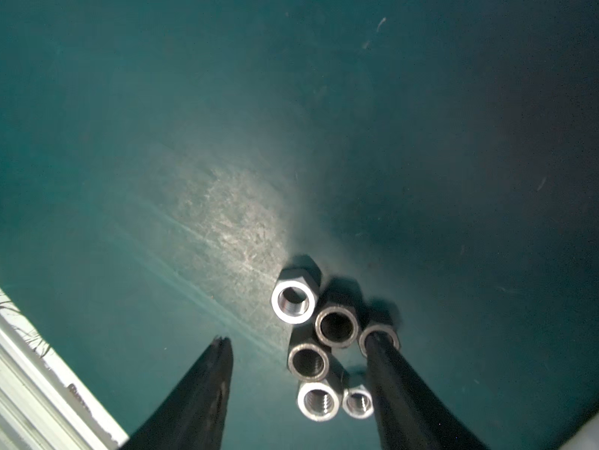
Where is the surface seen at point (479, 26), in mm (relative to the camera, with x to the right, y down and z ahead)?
(79, -81, 110)

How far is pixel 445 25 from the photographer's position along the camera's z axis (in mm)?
112

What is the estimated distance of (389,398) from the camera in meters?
0.085

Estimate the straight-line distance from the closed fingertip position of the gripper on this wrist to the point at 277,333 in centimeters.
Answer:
5.6

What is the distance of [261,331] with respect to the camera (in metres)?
0.150

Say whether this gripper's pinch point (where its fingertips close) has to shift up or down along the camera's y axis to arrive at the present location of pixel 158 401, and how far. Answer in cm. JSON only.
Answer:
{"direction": "down", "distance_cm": 6.2}

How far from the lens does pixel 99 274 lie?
0.153 metres

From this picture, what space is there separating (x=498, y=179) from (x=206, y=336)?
17.6 cm

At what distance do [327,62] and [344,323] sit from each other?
0.401 ft

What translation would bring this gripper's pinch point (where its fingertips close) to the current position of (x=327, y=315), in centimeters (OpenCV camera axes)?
(1.7, -0.3, 4.1)

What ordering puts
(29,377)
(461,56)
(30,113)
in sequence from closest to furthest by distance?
1. (461,56)
2. (30,113)
3. (29,377)

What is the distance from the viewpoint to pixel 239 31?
0.392 ft

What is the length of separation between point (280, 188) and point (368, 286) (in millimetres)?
68

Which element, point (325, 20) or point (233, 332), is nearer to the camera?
point (325, 20)

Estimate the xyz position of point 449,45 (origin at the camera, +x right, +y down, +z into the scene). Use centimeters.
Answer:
(6.7, -7.5, 11.3)

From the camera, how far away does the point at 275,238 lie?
0.138 m

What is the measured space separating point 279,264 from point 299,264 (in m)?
0.011

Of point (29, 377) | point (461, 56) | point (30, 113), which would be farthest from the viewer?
point (29, 377)

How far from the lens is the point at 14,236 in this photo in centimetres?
15.4

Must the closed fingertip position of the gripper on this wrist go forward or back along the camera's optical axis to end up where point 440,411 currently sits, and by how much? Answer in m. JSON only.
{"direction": "back", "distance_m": 0.028}

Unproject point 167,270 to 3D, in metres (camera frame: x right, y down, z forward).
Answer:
(-0.079, 0.025, 0.148)

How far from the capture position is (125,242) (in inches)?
5.79

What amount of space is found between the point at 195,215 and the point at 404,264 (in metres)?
0.116

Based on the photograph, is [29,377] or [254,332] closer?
[254,332]

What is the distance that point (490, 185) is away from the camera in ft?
0.403

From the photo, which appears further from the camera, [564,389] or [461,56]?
[564,389]

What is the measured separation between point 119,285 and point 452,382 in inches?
7.95
